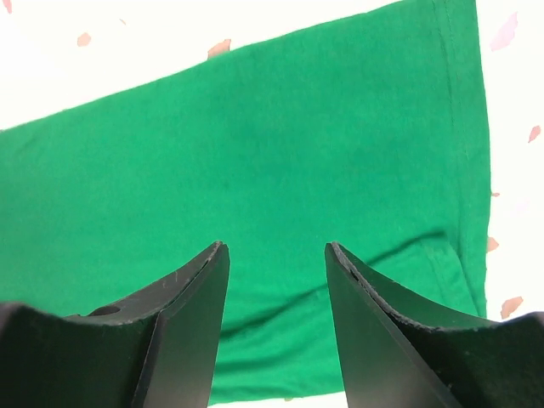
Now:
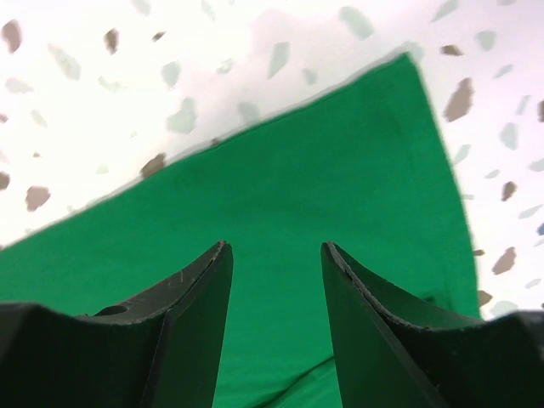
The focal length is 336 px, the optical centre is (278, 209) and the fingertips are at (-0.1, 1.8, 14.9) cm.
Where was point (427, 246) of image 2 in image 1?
[448, 173]
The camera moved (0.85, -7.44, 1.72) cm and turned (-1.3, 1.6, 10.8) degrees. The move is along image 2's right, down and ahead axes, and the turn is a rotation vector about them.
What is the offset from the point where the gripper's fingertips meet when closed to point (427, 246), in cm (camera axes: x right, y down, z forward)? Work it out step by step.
In image 1: (448, 173)
Lens distortion: small
With the camera's turn undone = (448, 173) rotated by (1.3, -1.6, -10.8) degrees = (427, 136)
Parallax in y = 136 - 246 = -110 px
Pixels from centre = 136 - 209 = -73 px
Depth = (focal length * move down - pixels from centre * move ahead) / parallax = (336 * (-7.44) - (-73) * 1.72) / (-110) = (-2499.84 - (-125.56)) / (-110) = -2374.28 / (-110) = 21.6 cm
Right of the camera = (x - centre x) * depth / focal length = (427 - 278) * 21.6 / 336 = 9.6 cm
Down from the camera = (y - centre y) * depth / focal length = (246 - 209) * 21.6 / 336 = 2.4 cm
Offset = (right, down, depth) - fingertips = (9.6, 2.4, 21.6) - (-0.1, 1.8, 14.9) = (9.7, 0.6, 6.7) cm
Between the fingers? no
